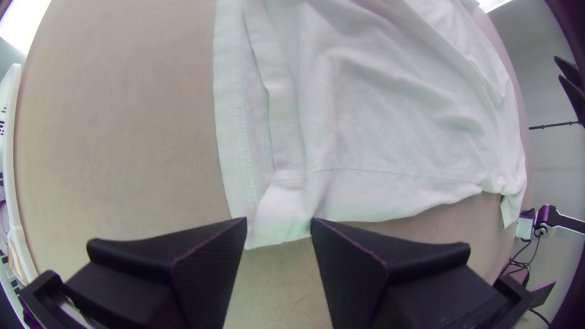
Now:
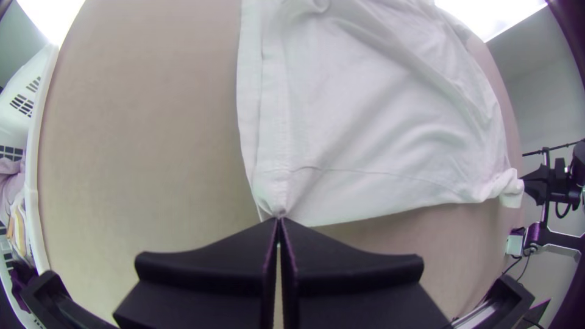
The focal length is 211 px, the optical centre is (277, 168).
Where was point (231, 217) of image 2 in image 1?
hidden
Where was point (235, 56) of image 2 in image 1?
[204, 41]
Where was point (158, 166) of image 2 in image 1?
[126, 194]
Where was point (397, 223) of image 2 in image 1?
[415, 229]
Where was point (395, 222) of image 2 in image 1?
[412, 228]
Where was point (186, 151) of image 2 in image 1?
[153, 173]
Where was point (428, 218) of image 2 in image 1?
[446, 217]
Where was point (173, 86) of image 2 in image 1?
[131, 91]
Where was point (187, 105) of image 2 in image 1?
[149, 113]
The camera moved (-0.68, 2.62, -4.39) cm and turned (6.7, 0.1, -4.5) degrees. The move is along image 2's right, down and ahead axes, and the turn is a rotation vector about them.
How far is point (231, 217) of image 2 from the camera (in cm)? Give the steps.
Same point in image 1: hidden, so can't triangulate
Estimated depth ≈ 17.1 cm
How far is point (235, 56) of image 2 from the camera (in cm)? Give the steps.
Same point in image 1: (204, 41)
Lens distortion: too large to triangulate
Estimated depth ≈ 18.8 cm
